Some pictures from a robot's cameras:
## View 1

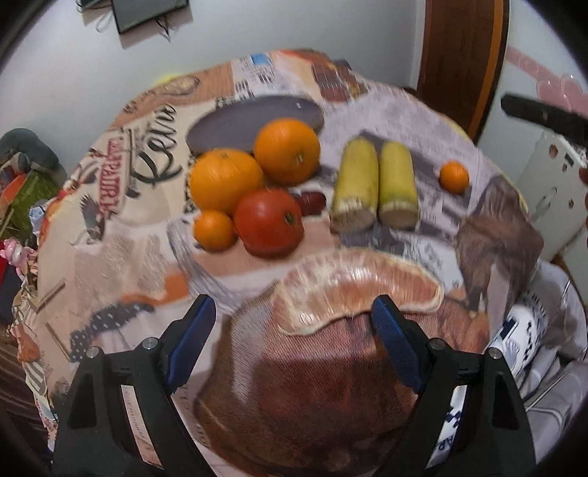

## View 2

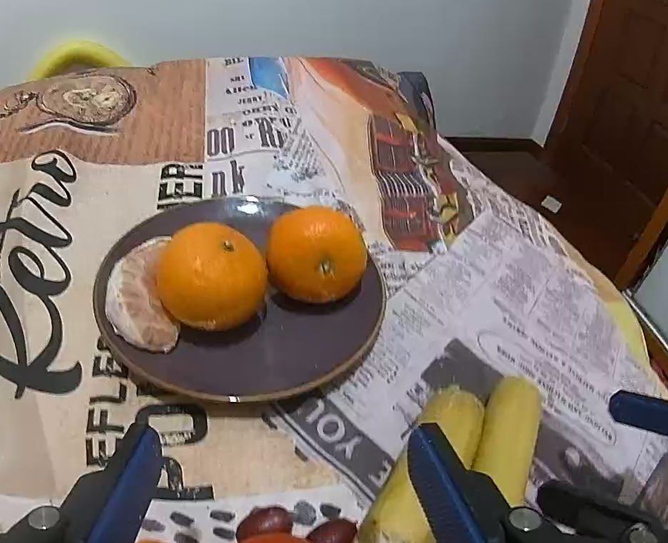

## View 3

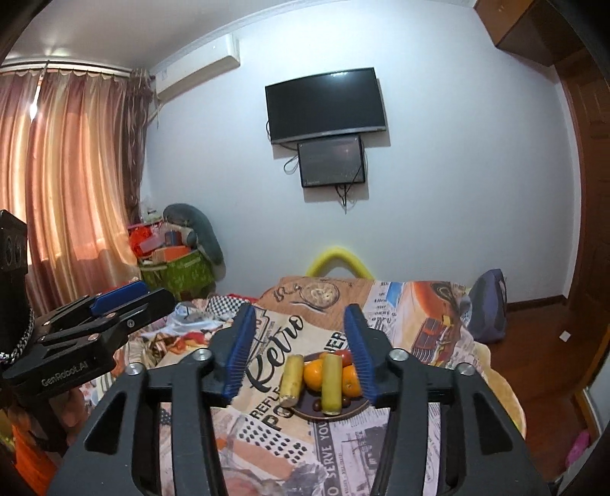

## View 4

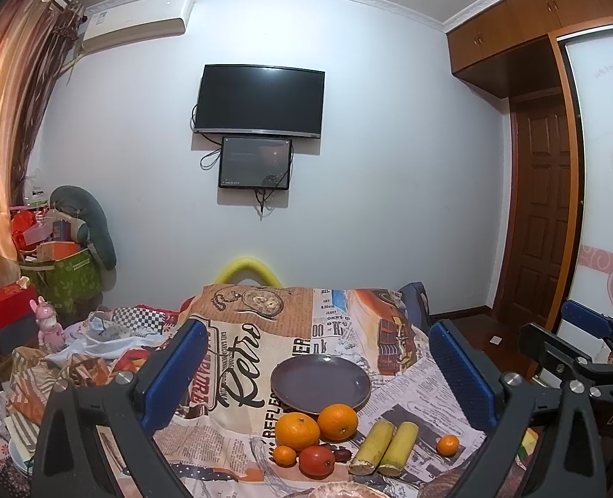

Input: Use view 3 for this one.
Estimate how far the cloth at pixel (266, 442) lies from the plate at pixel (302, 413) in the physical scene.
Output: Around 3.4 inches.
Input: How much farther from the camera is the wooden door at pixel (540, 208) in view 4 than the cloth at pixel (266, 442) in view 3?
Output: 45.9 inches.
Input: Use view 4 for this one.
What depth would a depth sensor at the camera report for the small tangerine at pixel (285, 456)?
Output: Around 11.2 inches.
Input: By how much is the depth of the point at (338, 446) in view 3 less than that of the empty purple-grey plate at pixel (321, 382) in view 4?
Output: 8.2 inches.
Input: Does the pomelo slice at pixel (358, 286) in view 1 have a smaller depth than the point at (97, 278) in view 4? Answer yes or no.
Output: Yes.
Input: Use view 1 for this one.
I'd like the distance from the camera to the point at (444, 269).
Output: Around 5.4 inches.
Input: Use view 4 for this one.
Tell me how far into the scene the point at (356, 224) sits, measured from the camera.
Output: Around 64.3 inches.
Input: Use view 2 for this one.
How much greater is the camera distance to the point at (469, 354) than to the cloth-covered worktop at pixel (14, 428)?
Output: Around 4.2 inches.
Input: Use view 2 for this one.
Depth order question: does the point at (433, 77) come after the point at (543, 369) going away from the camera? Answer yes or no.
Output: Yes.
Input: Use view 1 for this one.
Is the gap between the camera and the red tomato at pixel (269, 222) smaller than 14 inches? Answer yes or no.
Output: Yes.
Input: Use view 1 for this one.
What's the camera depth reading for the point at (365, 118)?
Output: Around 11.7 inches.
